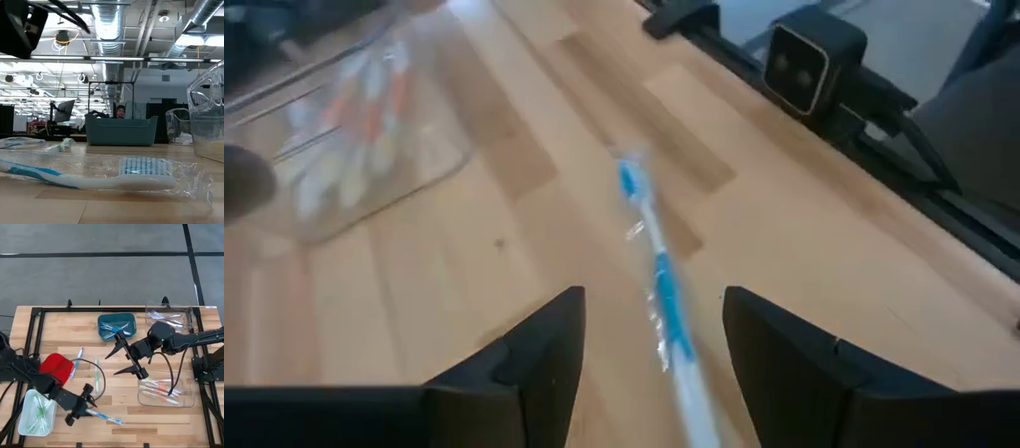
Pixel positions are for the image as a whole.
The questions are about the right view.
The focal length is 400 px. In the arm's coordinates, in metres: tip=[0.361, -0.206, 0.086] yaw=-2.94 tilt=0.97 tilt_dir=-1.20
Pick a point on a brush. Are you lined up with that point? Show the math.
Brush: at (659, 298)
Spot straight below the gripper: (695, 381)
Gap right in the image: about -0.015 m
Gap up in the image: about 0.043 m
Image right, in the arm's axes = (cos(yaw), sin(yaw)) = (cos(-2.94), sin(-2.94)) = (-0.980, -0.200)
Image up, in the arm's axes = (-sin(yaw), cos(yaw)) = (0.200, -0.980)
Move = gap right * image right + gap up * image up = -0.015 * (-0.980, -0.200) + 0.043 * (0.200, -0.980) = (0.023, -0.039) m
Goal = tip + move = (0.361, -0.206) + (0.023, -0.039) = (0.384, -0.245) m
Distance to move = sqrt(0.023^2 + (-0.039)^2) = 0.045 m
Lined up (within 0.02 m)? 0.045 >= 0.02, so no
